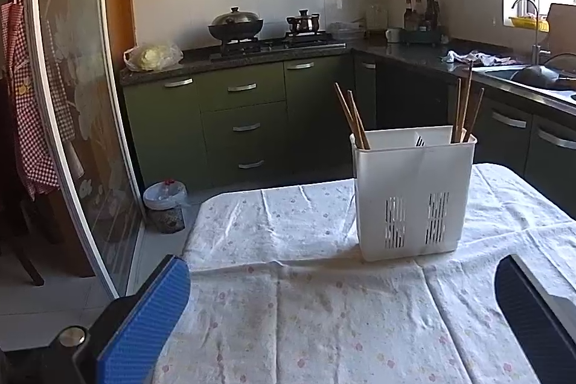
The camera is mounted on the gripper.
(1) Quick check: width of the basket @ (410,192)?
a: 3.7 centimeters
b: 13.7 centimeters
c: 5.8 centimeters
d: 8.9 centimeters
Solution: b
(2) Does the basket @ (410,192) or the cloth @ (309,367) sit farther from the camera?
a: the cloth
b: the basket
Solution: b
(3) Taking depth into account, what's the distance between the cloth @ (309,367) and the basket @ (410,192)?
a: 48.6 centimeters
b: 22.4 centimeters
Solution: b
